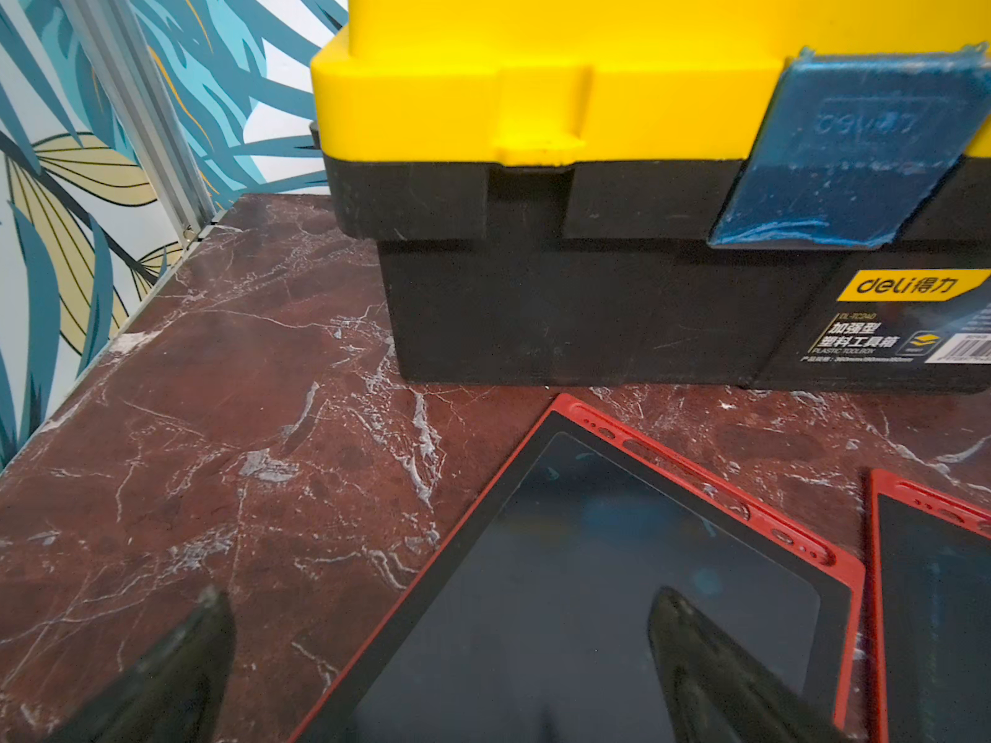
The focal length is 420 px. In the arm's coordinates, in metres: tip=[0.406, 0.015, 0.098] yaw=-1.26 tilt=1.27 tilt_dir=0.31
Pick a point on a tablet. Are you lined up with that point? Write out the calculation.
Tablet: pixel (509, 651)
Where the gripper would land, going straight down: (438, 686)
Error right in the image ≈ 0.027 m
Error up in the image ≈ 0.010 m
Image right, in the arm's axes = (cos(yaw), sin(yaw)) = (cos(-1.26), sin(-1.26)) = (0.306, -0.952)
Image up, in the arm's axes = (-sin(yaw), cos(yaw)) = (0.952, 0.306)
Move = error right * image right + error up * image up = 0.027 * (0.306, -0.952) + 0.010 * (0.952, 0.306) = (0.018, -0.023) m
Target = tip + move = (0.406, 0.015) + (0.018, -0.023) = (0.424, -0.008) m
Length of the move = sqrt(0.018^2 + (-0.023)^2) = 0.029 m
Lined up (within 0.02 m)? 0.029 >= 0.02, so no
